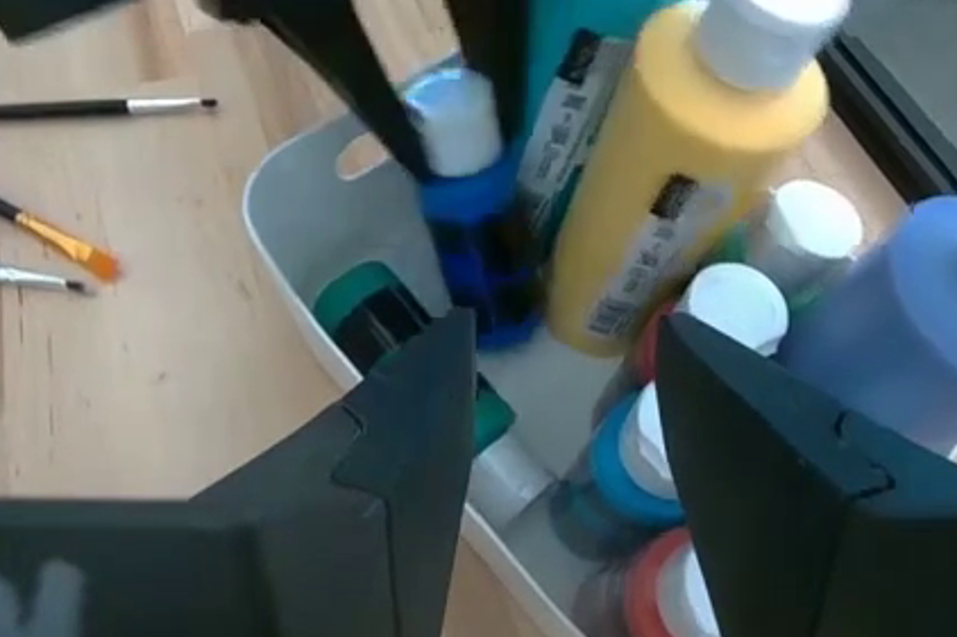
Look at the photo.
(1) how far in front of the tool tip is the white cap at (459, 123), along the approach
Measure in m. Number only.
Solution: 0.123
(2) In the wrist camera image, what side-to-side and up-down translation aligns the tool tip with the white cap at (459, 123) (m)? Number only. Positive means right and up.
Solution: (-0.026, 0.016)
